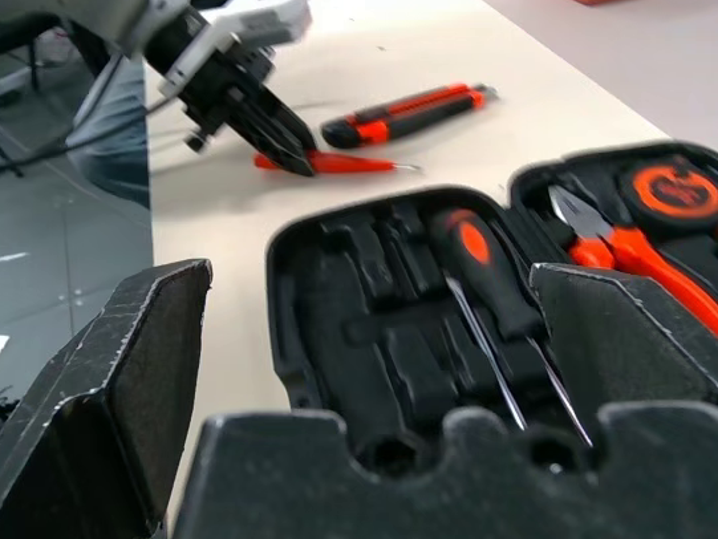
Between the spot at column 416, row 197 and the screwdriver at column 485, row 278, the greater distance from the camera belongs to the spot at column 416, row 197.
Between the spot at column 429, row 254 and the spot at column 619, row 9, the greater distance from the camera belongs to the spot at column 619, row 9.
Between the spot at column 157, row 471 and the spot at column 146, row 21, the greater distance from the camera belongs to the spot at column 146, row 21.
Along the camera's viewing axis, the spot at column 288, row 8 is 31 cm out.
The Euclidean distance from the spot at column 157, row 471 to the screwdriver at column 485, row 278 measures 22 cm.
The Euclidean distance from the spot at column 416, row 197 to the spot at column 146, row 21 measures 20 cm.
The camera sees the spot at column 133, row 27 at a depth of 32 cm.
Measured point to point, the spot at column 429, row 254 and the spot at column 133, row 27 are 23 cm apart.
